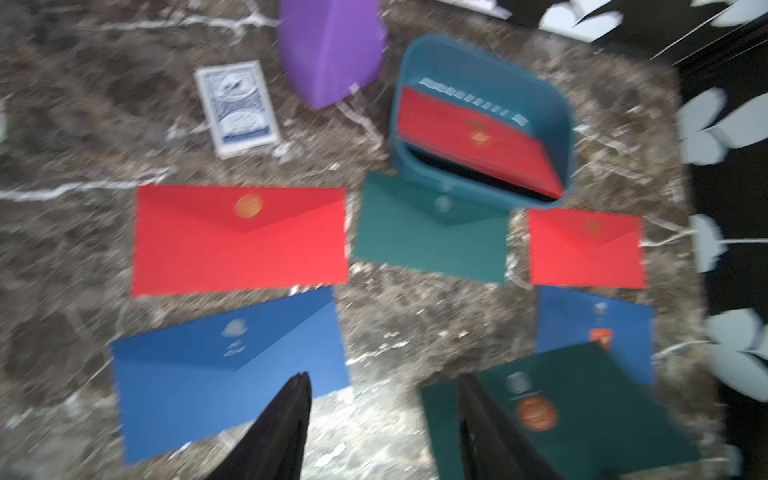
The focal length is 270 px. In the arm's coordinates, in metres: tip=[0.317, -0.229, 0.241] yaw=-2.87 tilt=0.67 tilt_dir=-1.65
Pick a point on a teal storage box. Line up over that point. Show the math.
Teal storage box: at (487, 66)
Where the gripper would land: (326, 310)
Gap right in the picture ≈ 0.190 m
Gap up in the picture ≈ 0.282 m
Picture right, in the arm's axes = (cos(yaw), sin(yaw)) = (cos(-2.87), sin(-2.87)) = (-0.963, -0.268)
Picture up, in the arm's axes = (-sin(yaw), cos(yaw)) = (0.268, -0.963)
Move = gap right * picture right + gap up * picture up = 0.190 * (-0.963, -0.268) + 0.282 * (0.268, -0.963) = (-0.107, -0.322) m
Target = tip + move = (0.317, -0.229) + (-0.107, -0.322) = (0.210, -0.551) m
Distance to move = sqrt((-0.107)^2 + (-0.322)^2) = 0.339 m
Lined up before the move (within 0.02 m)? 0.339 >= 0.02, so no
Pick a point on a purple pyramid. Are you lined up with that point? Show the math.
Purple pyramid: at (330, 49)
Where the gripper would land: (326, 310)
Gap right in the picture ≈ -0.009 m
Gap up in the picture ≈ 0.244 m
Picture right, in the arm's axes = (cos(yaw), sin(yaw)) = (cos(-2.87), sin(-2.87)) = (-0.963, -0.268)
Picture up, in the arm's axes = (-sin(yaw), cos(yaw)) = (0.268, -0.963)
Move = gap right * picture right + gap up * picture up = -0.009 * (-0.963, -0.268) + 0.244 * (0.268, -0.963) = (0.074, -0.233) m
Target = tip + move = (0.317, -0.229) + (0.074, -0.233) = (0.391, -0.462) m
Distance to move = sqrt(0.074^2 + (-0.233)^2) = 0.244 m
Lined up (within 0.02 m)? 0.244 >= 0.02, so no
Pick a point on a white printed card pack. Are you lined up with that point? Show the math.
White printed card pack: at (236, 107)
Where the gripper would land: (326, 310)
Gap right in the picture ≈ -0.105 m
Gap up in the picture ≈ 0.211 m
Picture right, in the arm's axes = (cos(yaw), sin(yaw)) = (cos(-2.87), sin(-2.87)) = (-0.963, -0.268)
Picture up, in the arm's axes = (-sin(yaw), cos(yaw)) = (0.268, -0.963)
Move = gap right * picture right + gap up * picture up = -0.105 * (-0.963, -0.268) + 0.211 * (0.268, -0.963) = (0.158, -0.175) m
Target = tip + move = (0.317, -0.229) + (0.158, -0.175) = (0.475, -0.404) m
Distance to move = sqrt(0.158^2 + (-0.175)^2) = 0.236 m
Lined up (within 0.02 m)? 0.236 >= 0.02, so no
